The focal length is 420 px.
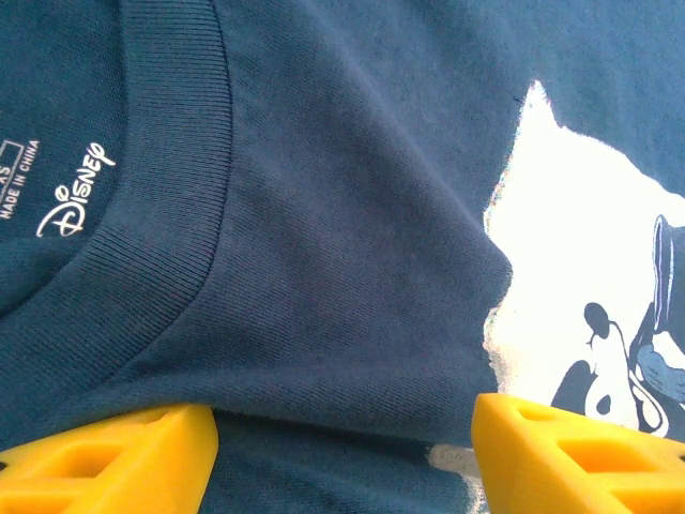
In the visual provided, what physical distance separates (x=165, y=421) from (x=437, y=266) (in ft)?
0.26

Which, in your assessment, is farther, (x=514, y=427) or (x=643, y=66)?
(x=643, y=66)

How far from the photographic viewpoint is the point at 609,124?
0.17 m

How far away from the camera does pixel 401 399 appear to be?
98 mm

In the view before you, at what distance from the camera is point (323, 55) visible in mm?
105

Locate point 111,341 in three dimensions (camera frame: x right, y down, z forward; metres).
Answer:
(-0.044, 0.016, 0.082)

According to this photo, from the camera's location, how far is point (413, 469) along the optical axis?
4.27 inches

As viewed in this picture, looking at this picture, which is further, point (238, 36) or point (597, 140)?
point (597, 140)

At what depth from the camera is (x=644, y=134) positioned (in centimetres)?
17.6

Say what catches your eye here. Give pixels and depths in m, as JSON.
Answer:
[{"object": "ribbed collar", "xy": [182, 161], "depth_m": 0.090}, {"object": "t-shirt", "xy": [353, 268], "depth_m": 0.107}]

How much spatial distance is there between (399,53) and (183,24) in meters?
0.06

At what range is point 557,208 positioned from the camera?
149 millimetres

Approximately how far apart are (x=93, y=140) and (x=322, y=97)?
0.05 m

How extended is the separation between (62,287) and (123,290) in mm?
11

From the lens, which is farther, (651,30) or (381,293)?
(651,30)

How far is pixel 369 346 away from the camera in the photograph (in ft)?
0.34

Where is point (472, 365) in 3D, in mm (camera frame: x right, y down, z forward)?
(38, 30, 117)

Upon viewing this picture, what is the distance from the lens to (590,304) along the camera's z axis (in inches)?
5.98
